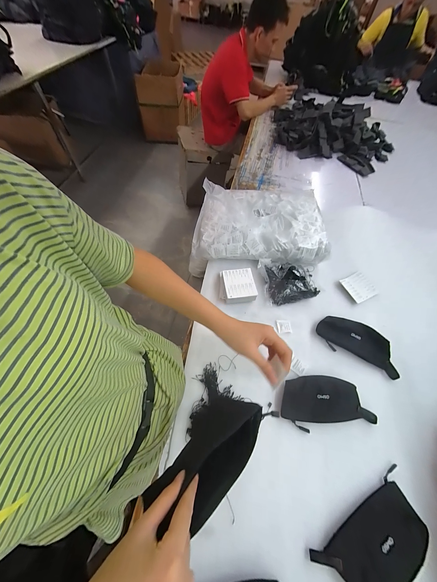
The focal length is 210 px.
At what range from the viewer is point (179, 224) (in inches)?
79.70

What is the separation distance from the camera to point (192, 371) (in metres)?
0.52

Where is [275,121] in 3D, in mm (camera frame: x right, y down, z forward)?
(373, -1105, 1358)

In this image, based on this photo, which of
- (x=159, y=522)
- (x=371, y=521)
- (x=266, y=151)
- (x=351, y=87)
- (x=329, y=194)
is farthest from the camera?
(x=351, y=87)

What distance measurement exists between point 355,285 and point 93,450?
77.5cm

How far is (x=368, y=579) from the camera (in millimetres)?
348

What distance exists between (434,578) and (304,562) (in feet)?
0.78

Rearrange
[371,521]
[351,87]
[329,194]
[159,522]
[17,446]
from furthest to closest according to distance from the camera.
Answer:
[351,87] > [329,194] > [371,521] > [159,522] > [17,446]

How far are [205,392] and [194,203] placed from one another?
1.92m

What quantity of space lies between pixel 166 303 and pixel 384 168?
1.50m

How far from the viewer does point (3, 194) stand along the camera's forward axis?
15.8cm

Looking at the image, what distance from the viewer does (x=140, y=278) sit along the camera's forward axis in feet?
1.28

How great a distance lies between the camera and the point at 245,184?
0.99m

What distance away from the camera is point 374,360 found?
0.56 m

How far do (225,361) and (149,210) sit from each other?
206.4 centimetres

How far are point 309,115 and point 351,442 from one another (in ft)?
4.96

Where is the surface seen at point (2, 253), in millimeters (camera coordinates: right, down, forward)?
(-163, -28, 158)

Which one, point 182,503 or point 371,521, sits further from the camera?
point 371,521

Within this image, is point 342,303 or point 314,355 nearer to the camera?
point 314,355

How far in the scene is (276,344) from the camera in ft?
1.04

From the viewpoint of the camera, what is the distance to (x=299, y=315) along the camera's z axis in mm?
620

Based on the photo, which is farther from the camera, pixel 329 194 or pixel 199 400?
pixel 329 194

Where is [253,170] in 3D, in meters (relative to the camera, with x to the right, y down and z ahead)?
(0.174, -0.603, 1.047)
